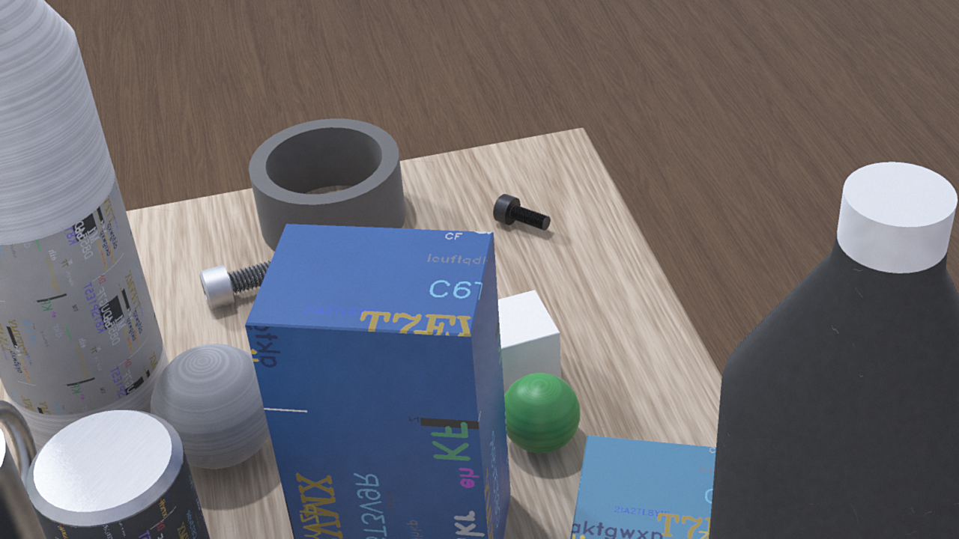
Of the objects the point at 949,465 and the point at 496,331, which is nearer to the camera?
the point at 949,465

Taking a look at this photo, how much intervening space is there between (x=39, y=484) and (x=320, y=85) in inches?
72.40

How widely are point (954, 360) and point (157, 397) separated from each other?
0.44 meters

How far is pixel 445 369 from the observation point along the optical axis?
54.5 cm

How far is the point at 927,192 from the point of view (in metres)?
0.36

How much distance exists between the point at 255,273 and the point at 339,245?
252mm

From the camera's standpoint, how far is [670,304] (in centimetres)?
80.2

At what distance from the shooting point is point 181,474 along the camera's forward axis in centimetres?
56.3

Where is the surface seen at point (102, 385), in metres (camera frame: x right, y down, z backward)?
(-0.199, 0.061, -0.697)

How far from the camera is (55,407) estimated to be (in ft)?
2.29

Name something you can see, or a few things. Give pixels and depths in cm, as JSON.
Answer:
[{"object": "bolt", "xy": [514, 212], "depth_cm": 86.2}, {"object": "ball", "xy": [213, 405], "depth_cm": 67.7}]

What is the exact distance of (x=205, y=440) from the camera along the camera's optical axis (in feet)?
2.23

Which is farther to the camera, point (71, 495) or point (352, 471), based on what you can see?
point (352, 471)

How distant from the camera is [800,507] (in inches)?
15.37

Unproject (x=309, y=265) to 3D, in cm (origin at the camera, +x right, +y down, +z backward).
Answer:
(-7.3, -0.2, -57.2)

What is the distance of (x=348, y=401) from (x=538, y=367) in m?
0.20

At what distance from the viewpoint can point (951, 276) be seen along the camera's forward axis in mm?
1846

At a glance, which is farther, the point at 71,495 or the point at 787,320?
the point at 71,495
